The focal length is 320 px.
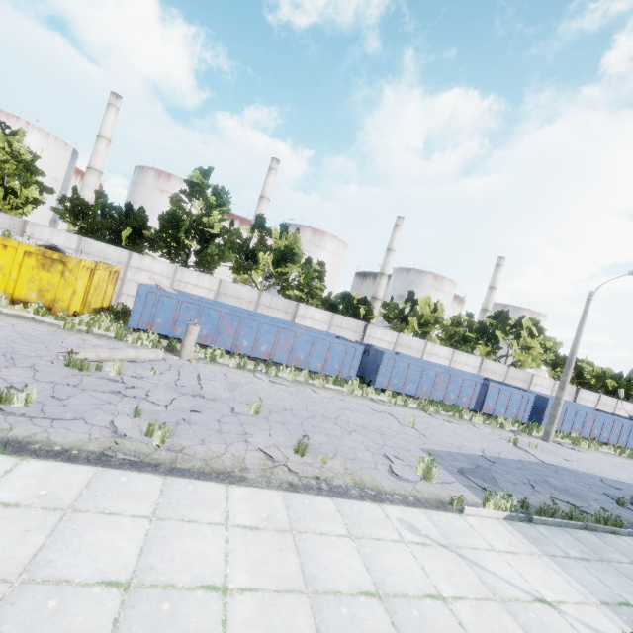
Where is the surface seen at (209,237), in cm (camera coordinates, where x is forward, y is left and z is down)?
(2566, 870, -637)

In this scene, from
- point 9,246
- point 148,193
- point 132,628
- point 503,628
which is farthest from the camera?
point 148,193

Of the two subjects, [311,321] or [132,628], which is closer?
[132,628]

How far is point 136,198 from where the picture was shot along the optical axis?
1865 inches

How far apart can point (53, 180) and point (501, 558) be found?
64.4m

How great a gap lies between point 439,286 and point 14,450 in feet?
207

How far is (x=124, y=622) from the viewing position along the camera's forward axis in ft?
9.68

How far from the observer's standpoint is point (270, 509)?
5152 millimetres

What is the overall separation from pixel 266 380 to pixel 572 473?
43.1 feet

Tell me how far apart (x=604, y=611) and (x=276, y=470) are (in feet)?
19.2

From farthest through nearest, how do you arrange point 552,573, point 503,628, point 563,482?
point 563,482 → point 552,573 → point 503,628

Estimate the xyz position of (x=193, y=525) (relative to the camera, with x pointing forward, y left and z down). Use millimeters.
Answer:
(4348, 1692, 2874)

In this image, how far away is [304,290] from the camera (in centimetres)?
3169

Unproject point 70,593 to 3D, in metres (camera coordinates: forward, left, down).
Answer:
(3.06, 2.37, 2.68)

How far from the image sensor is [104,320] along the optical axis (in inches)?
522

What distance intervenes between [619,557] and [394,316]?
25598 mm

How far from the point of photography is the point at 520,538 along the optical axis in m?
6.59

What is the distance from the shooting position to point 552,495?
9.74 meters

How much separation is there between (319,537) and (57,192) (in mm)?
63064

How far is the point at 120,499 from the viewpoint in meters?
4.42

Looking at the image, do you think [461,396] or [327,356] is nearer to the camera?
[327,356]

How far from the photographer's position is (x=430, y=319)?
2761cm
